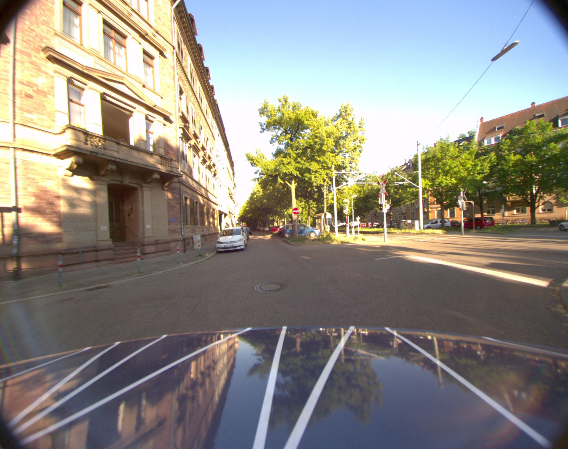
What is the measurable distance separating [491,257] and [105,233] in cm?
1672

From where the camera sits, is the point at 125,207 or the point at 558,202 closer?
the point at 125,207

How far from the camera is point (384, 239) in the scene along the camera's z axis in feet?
59.4

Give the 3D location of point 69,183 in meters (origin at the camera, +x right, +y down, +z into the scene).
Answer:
(-8.67, -1.73, 8.00)

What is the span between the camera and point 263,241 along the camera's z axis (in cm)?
2155

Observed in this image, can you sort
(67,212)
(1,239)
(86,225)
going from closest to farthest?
(1,239), (67,212), (86,225)

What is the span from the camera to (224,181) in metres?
33.9

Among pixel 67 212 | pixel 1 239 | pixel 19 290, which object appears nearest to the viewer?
pixel 19 290

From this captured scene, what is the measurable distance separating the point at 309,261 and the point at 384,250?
16.9 ft

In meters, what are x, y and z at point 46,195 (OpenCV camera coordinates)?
(-8.99, -1.16, 7.51)

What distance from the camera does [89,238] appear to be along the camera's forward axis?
28.1ft

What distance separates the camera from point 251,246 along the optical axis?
16346 millimetres

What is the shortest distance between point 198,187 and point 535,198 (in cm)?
4732

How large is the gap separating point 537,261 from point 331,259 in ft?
23.9

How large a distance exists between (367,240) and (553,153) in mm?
30590

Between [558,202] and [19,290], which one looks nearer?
[19,290]

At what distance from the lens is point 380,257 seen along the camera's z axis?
9.07m

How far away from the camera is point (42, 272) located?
738 centimetres

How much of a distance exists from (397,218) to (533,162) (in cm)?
3851

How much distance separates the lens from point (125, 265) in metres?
9.62

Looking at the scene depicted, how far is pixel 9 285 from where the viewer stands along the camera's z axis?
672cm

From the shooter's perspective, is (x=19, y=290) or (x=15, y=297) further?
(x=19, y=290)

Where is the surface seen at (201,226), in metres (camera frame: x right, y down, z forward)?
(-7.48, 0.01, 17.74)
